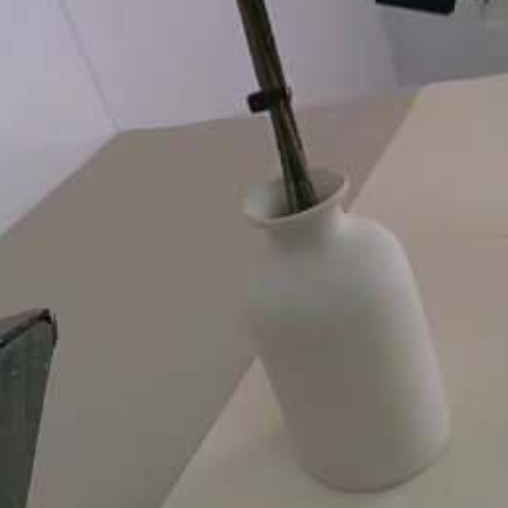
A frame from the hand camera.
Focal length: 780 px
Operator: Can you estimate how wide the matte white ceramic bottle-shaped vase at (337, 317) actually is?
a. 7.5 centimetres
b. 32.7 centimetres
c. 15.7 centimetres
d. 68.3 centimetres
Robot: a
